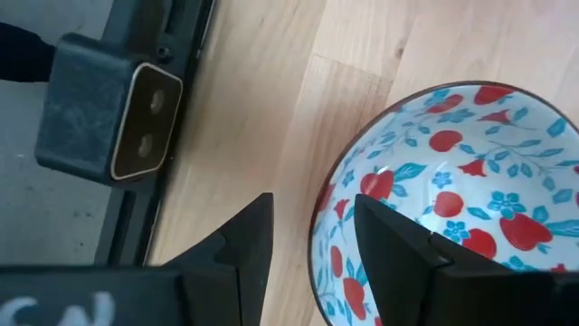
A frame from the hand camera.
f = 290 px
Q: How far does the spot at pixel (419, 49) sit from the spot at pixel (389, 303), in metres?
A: About 0.132m apart.
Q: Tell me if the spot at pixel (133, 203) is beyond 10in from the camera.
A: No
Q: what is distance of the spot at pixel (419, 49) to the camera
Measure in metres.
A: The camera is 0.157m from the spot at pixel (419, 49).
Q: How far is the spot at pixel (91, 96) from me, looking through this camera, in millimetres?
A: It's about 94mm away.
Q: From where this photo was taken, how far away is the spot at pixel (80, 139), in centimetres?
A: The spot at pixel (80, 139) sits about 9.5cm away.
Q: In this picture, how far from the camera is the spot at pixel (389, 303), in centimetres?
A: The camera is 8.4cm from the spot at pixel (389, 303).
